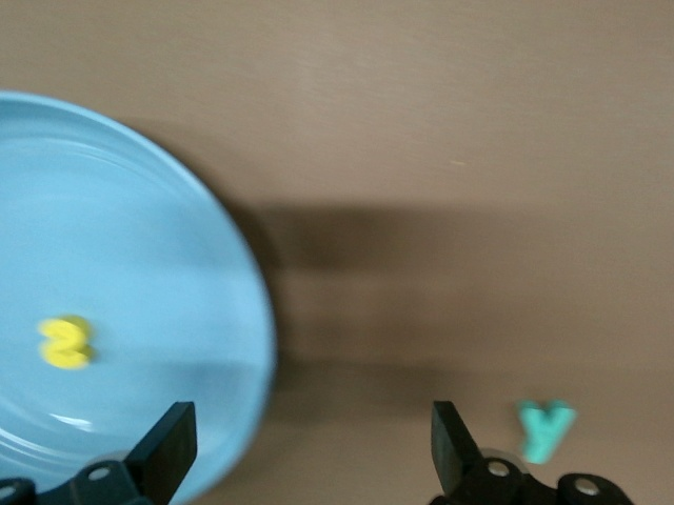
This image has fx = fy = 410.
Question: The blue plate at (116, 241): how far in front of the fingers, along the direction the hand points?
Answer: approximately 1.0 inches

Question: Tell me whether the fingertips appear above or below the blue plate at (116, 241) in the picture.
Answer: below

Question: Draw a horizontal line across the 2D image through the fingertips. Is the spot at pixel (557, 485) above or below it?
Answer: below

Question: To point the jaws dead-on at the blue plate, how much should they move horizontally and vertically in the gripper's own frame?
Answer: left 3.6 inches, then up 2.7 inches

